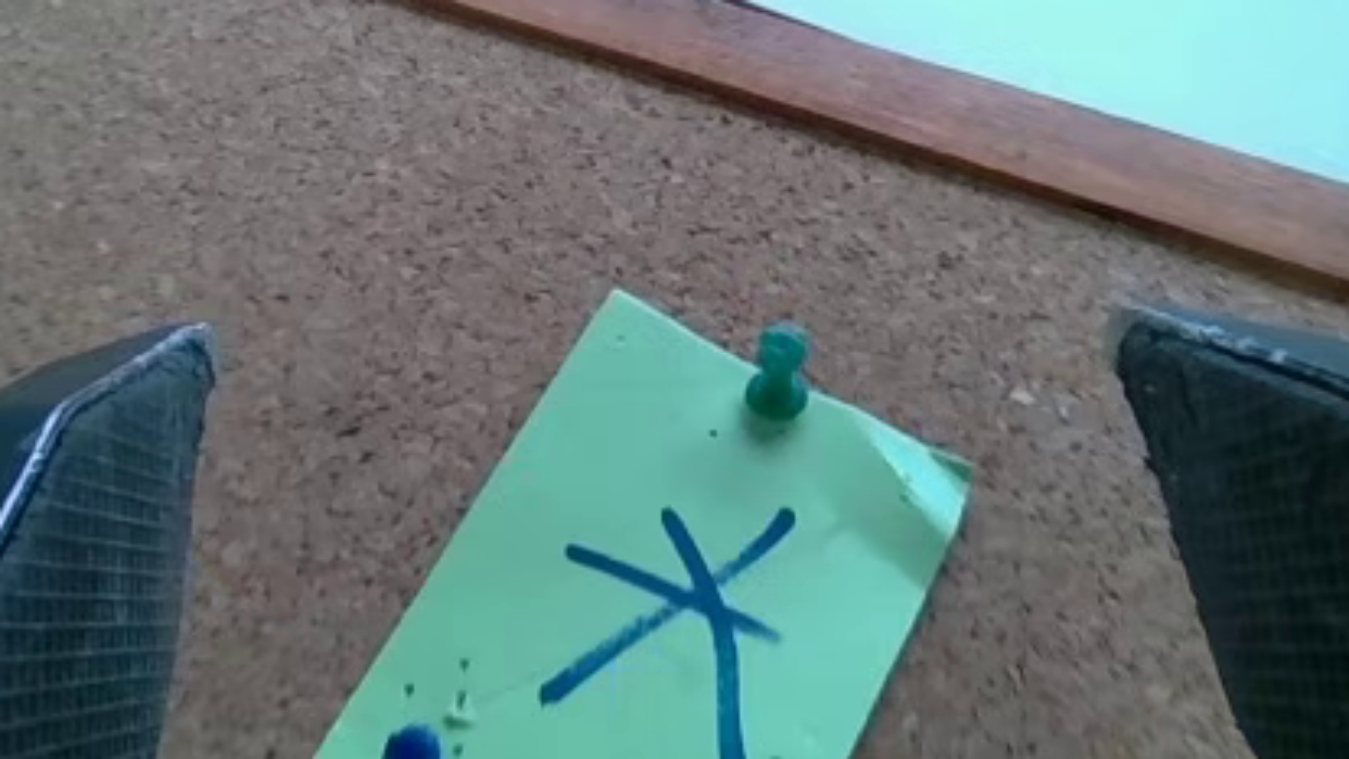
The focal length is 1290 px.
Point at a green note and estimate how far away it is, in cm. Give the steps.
Location: (558, 643)
Edge pixels: (455, 536), (849, 753)
Apparent size = sqrt((849 - 455)^2 + (753 - 536)^2) = 450 px
Physical size ≈ 5.2 cm
Depth = focal length * physical size / apparent size = 1290 * 5.2 / 450 = 14.9 cm
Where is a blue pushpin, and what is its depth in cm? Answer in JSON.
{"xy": [777, 395], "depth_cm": 16.3}
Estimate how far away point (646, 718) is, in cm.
14.6
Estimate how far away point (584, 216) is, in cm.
18.9
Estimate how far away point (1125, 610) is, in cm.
15.0
